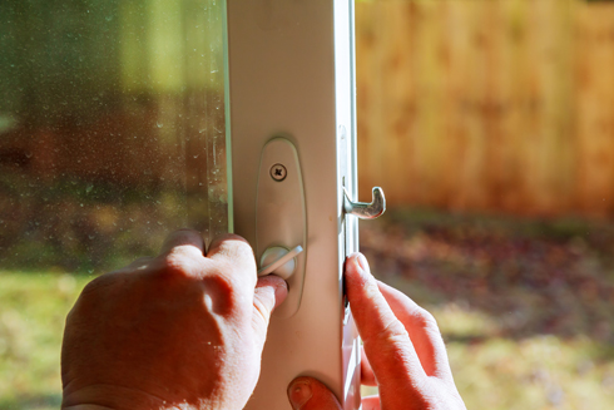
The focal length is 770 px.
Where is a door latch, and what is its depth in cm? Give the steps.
Position in the image: (366, 207)
Endpoints: (343, 208), (385, 203)
Size in pixels = √((385 − 343)² + (208 − 203)²) = 42 px
True size ≈ 2.4 cm
Distance = focal length × true size ÷ size in pixels = 770 × 2.4 ÷ 42 = 44.0 cm
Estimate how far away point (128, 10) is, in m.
0.438
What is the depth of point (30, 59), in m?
0.403
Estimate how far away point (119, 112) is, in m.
0.437
